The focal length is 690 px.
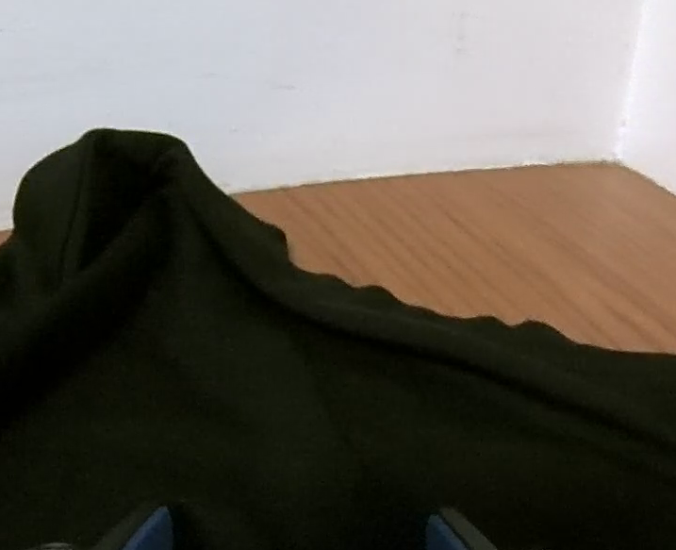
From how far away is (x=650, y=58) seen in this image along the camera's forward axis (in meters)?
0.395

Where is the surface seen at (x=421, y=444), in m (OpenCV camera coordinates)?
(0.021, 0.042, 0.169)

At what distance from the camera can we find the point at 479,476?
161 mm

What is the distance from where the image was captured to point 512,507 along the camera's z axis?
0.153 m

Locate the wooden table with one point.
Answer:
[616, 235]

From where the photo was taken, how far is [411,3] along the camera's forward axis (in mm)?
332

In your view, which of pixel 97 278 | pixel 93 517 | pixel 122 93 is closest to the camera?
pixel 93 517

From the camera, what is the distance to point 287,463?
161 mm

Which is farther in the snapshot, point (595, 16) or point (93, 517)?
point (595, 16)

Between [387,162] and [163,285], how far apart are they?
18.3 cm

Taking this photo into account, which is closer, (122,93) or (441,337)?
(441,337)

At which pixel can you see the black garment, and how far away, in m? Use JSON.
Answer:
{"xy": [286, 405], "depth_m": 0.178}

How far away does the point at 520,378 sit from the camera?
0.184 metres

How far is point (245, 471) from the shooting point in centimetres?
15.9

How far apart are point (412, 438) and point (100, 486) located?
7.7 centimetres

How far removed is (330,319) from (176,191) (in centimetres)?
8.0

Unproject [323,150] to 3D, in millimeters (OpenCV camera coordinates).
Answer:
(-7, -63, 350)

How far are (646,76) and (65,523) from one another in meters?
0.407

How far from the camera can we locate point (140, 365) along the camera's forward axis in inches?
7.41
